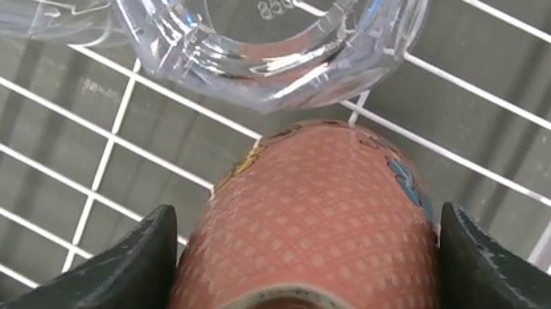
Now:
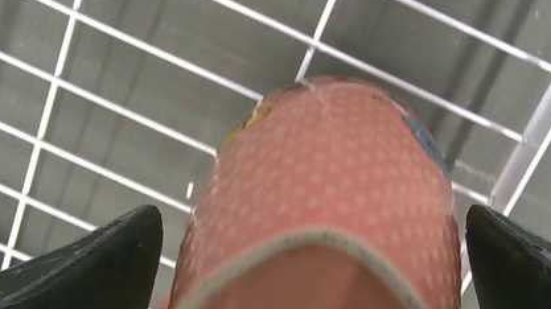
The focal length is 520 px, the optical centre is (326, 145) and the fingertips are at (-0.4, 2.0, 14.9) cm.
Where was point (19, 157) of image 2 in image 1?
[53, 260]
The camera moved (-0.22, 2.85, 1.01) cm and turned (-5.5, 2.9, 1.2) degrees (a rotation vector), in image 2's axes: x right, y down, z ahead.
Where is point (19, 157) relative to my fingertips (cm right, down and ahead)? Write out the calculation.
Match in image 1: (53, 260)
Lens distortion: small
Without the rotation = (53, 260) rotated by (5.5, -2.9, -1.2) degrees = (26, 217)
Disparity in y = 217 − 157 = 60 px
Pixels from centre = 217 − 145 = 72 px
Depth = (focal length × move down − pixels from centre × move ahead) / disparity = (520 × 2.85 − 72 × 1.01) / 60 = (1482 − 72.72) / 60 = 1409.28 / 60 = 23.5 cm
Right of the camera ≈ -14.1 cm
Down from the camera ≈ 0.6 cm
From the fingertips = (right, down, depth) − fingertips = (-14.1, 0.6, 23.5) − (-0.4, 2.0, 14.9) = (-13.7, -1.4, 8.6) cm
Between the fingers? no
